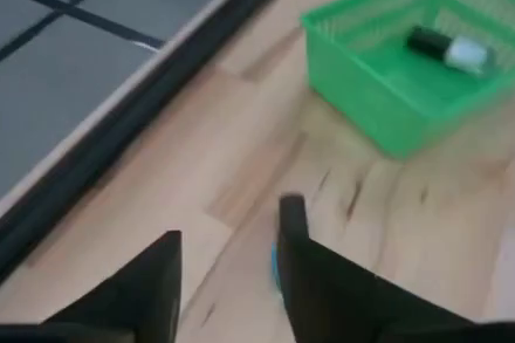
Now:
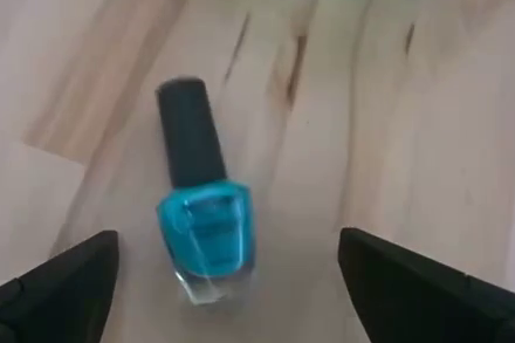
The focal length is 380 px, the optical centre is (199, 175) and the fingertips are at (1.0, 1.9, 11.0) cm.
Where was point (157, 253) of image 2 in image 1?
[266, 280]
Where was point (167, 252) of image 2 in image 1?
[274, 281]
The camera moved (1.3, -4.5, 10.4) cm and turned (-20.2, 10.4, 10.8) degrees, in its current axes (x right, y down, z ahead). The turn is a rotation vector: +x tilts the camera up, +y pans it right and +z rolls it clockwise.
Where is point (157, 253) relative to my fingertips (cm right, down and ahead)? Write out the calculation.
Same point in image 1: (266, 280)
Lens distortion: small
Corrected for the turn = (266, 280) rotated by (20.2, -10.4, -10.8) degrees = (200, 136)
Disparity in y = 136 - 253 = -117 px
Pixels from centre = 136 - 175 = -39 px
Depth = (focal length * move down - pixels from centre * move ahead) / disparity = (380 * (-4.5) - (-39) * 10.4) / (-117) = (-1710 - (-405.6)) / (-117) = -1304.4 / (-117) = 11.1 cm
Right of the camera = (x - centre x) * depth / focal length = (157 - 199) * 11.1 / 380 = -1.2 cm
Down from the camera = (y - centre y) * depth / focal length = (253 - 175) * 11.1 / 380 = 2.3 cm
Offset = (right, down, depth) - fingertips = (-1.2, 2.3, 11.1) - (1.0, 1.9, 11.0) = (-2.2, 0.4, 0.1) cm
Would closing now pinch that exact spot? maybe
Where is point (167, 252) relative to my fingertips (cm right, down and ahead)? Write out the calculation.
Same point in image 1: (274, 281)
Lens distortion: small
Corrected for the turn = (274, 281) rotated by (20.2, -10.4, -10.8) degrees = (208, 135)
Disparity in y = 135 - 252 = -117 px
Pixels from centre = 135 - 175 = -40 px
Depth = (focal length * move down - pixels from centre * move ahead) / disparity = (380 * (-4.5) - (-40) * 10.4) / (-117) = (-1710 - (-416)) / (-117) = -1294 / (-117) = 11.1 cm
Right of the camera = (x - centre x) * depth / focal length = (167 - 199) * 11.1 / 380 = -0.9 cm
Down from the camera = (y - centre y) * depth / focal length = (252 - 175) * 11.1 / 380 = 2.2 cm
Offset = (right, down, depth) - fingertips = (-0.9, 2.2, 11.1) - (1.0, 1.9, 11.0) = (-1.9, 0.3, 0.1) cm
Would closing now pinch that exact spot? yes
